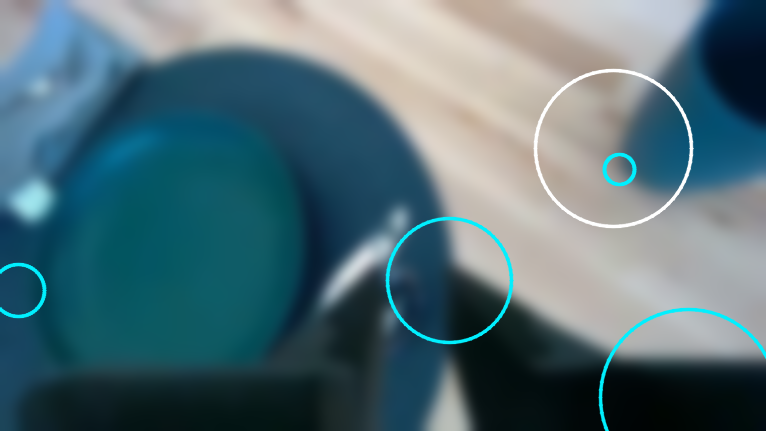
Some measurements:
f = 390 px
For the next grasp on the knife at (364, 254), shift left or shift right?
left
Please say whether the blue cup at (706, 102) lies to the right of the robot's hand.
yes
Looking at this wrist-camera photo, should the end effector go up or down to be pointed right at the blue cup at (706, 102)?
up
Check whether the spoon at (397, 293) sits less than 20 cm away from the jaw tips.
yes
